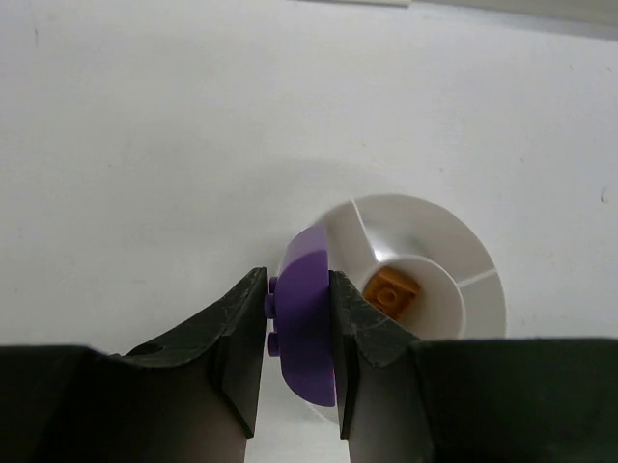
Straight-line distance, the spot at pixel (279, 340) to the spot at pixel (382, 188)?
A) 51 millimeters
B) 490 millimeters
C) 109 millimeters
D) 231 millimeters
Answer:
D)
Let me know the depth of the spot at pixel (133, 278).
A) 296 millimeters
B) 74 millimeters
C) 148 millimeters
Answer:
A)
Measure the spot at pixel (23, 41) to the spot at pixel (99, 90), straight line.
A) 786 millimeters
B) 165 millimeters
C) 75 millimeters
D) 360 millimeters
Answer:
C)
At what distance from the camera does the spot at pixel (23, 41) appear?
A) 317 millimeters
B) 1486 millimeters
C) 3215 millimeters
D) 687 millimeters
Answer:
A)
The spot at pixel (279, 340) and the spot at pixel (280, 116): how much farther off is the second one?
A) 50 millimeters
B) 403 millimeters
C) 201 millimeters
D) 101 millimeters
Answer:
C)
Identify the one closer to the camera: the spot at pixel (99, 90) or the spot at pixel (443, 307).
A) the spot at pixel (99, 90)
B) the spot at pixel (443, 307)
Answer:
B)
